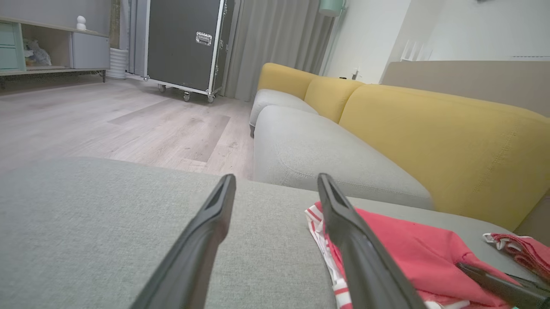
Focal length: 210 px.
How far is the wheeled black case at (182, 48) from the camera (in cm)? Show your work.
Real span ≈ 70.9 cm
Opposite edges: (148, 46), (218, 51)
Span in pixels = √((218 - 148)² + (51 - 46)²) = 70 px
Depth = focal length · real span / span in pixels = 210 · 70.9 / 70 = 212.7 cm
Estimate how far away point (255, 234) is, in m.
0.25
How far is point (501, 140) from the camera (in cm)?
57.6
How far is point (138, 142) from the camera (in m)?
1.20
